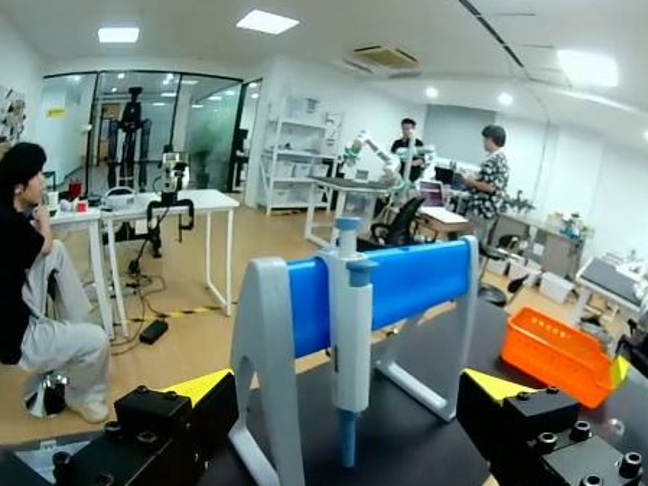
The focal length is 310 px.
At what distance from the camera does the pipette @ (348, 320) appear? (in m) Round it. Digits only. 0.2
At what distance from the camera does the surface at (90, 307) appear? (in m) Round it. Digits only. 1.2
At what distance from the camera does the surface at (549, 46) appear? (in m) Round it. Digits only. 1.8
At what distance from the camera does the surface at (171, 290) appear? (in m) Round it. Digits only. 2.1
